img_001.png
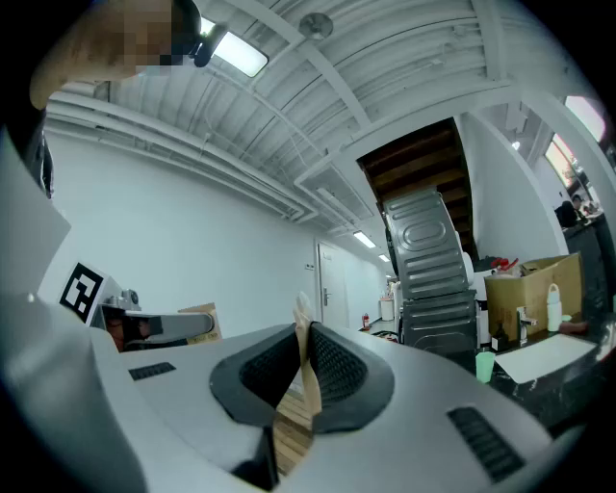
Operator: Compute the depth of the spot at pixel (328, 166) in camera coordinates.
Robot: About 5.0 ft
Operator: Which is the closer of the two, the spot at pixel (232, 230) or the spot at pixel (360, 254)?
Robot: The spot at pixel (232, 230)
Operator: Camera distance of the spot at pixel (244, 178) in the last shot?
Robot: About 4.9 ft
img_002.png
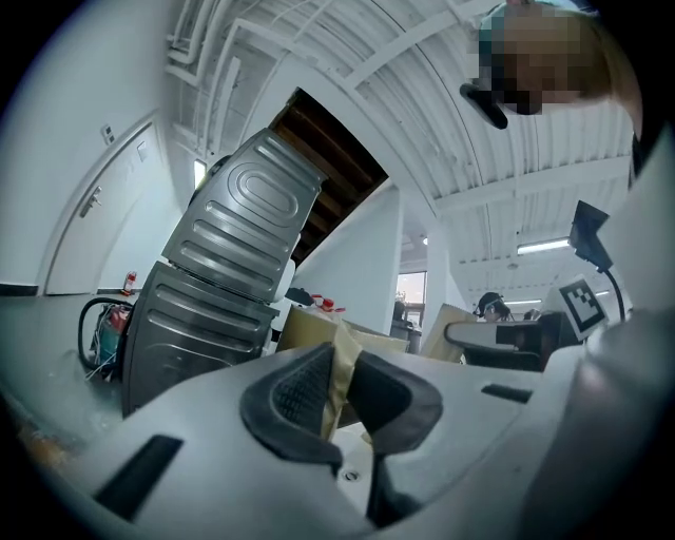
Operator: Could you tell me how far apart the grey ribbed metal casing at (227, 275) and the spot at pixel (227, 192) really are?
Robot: About 1.1 ft
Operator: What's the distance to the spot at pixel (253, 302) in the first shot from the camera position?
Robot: About 5.3 ft
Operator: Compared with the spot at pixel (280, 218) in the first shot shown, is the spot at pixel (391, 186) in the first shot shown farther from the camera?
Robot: No
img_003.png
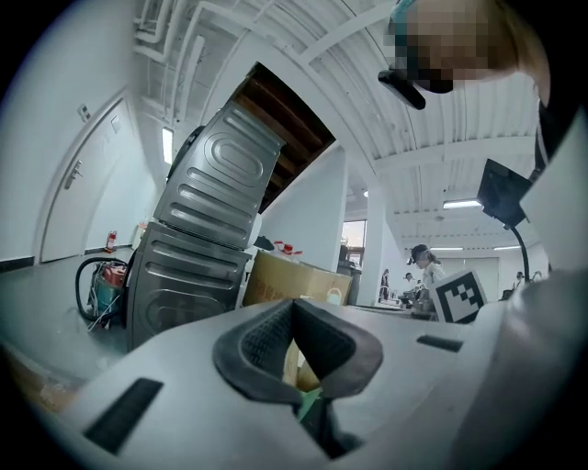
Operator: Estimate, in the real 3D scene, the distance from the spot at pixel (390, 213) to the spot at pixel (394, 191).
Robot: About 3.1 ft
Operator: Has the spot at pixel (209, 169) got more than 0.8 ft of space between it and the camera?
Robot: Yes
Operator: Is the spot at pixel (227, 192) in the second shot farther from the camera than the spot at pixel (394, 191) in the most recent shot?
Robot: No
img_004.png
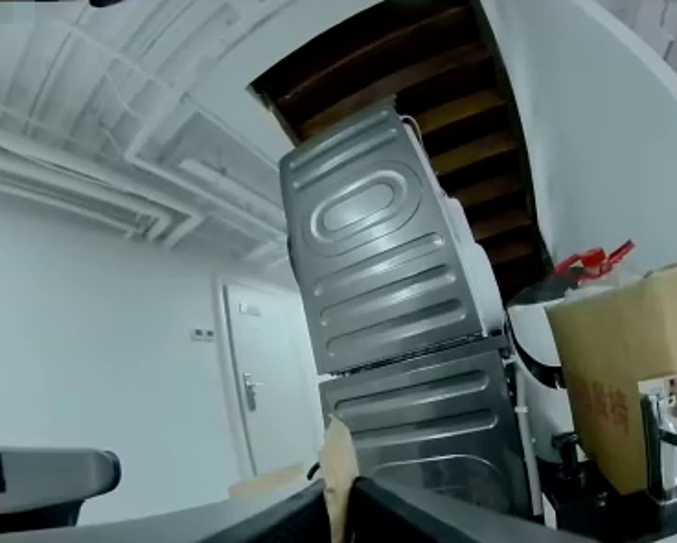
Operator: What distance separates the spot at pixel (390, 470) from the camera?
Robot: About 1.9 ft
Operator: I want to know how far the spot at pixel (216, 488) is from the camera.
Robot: About 5.0 ft
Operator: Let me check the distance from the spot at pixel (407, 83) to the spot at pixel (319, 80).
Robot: About 1.5 ft
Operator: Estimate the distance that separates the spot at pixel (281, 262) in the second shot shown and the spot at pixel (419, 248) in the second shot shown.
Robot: About 10.5 ft
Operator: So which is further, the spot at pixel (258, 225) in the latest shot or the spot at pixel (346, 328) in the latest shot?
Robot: The spot at pixel (258, 225) in the latest shot
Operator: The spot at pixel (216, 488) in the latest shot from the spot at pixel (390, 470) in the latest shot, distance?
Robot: About 5.8 ft
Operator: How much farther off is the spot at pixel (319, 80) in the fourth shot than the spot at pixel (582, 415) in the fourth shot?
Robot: About 3.1 ft
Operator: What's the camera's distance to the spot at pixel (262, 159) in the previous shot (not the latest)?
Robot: About 2.6 ft
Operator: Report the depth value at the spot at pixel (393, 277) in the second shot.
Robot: About 4.1 ft
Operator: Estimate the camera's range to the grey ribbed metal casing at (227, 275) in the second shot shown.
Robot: About 1.7 ft
